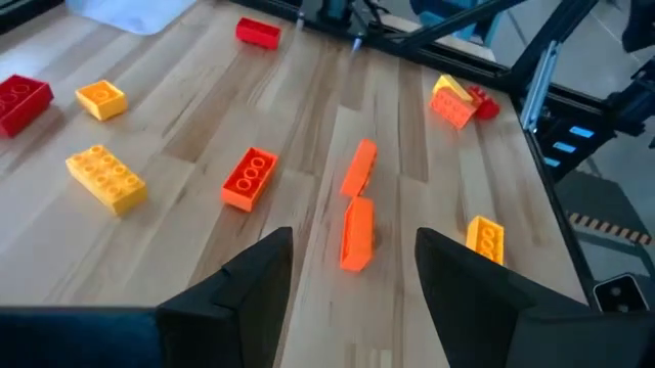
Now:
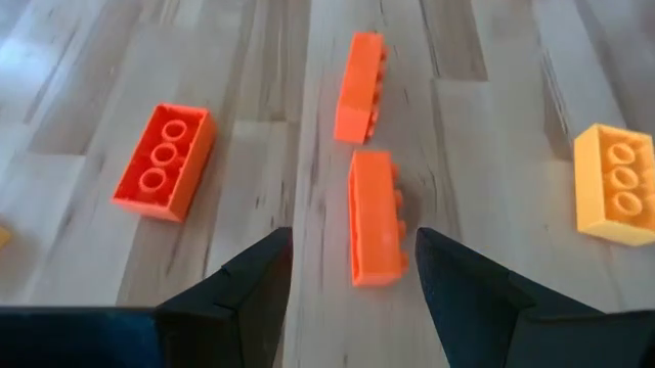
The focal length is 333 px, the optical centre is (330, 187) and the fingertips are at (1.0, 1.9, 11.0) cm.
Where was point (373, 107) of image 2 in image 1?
[366, 178]
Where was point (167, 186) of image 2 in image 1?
[251, 189]
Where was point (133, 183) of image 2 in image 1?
[233, 183]
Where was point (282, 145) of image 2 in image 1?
[310, 188]
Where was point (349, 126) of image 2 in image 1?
[351, 186]
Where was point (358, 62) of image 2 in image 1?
[362, 153]
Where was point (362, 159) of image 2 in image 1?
[358, 202]
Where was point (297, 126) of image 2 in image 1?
[320, 180]
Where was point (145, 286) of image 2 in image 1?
[223, 243]
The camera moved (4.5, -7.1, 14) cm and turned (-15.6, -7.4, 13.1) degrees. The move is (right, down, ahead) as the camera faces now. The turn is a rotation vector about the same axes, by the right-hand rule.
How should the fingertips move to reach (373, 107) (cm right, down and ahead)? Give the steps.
Same point in image 1: (366, 178)
Lens distortion: small
Without the rotation = (366, 178) rotated by (15.6, 7.4, -13.1) degrees = (399, 70)
Shift in y = 70 - 107 = -37 px
Pixels from centre = 70 - 187 = -117 px
Depth = (focal length * move down - pixels from centre * move ahead) / shift = (333 * (-7.1) - (-117) * 14) / (-37) = (-2364.3 - (-1638)) / (-37) = -726.3 / (-37) = 19.6 cm
Right of the camera = (x - centre x) * depth / focal length = (373 - 330) * 19.6 / 333 = 2.5 cm
Down from the camera = (y - centre y) * depth / focal length = (107 - 187) * 19.6 / 333 = -4.7 cm
Offset = (right, down, depth) - fingertips = (2.5, -4.7, 19.6) - (1.0, 1.9, 11.0) = (1.5, -6.6, 8.6) cm
Is that point where the fingertips would close? no
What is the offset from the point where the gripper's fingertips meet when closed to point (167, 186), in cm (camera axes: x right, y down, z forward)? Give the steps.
Same point in image 1: (251, 189)
Lens distortion: small
Without the rotation = (251, 189) rotated by (15.6, 7.4, -13.1) degrees = (286, 111)
Shift in x = 286 - 167 = 119 px
Pixels from centre = 286 - 330 = -44 px
Depth = (focal length * move right - pixels from centre * move ahead) / shift = (333 * 4.5 - (-44) * 14) / 119 = (1498.5 - (-616)) / 119 = 2114.5 / 119 = 17.8 cm
Right of the camera = (x - centre x) * depth / focal length = (167 - 330) * 17.8 / 333 = -8.7 cm
Down from the camera = (y - centre y) * depth / focal length = (186 - 187) * 17.8 / 333 = -0.1 cm
Offset = (right, down, depth) - fingertips = (-8.7, -0.1, 17.8) - (1.0, 1.9, 11.0) = (-9.7, -2.0, 6.8) cm
Is that point where the fingertips would close? no
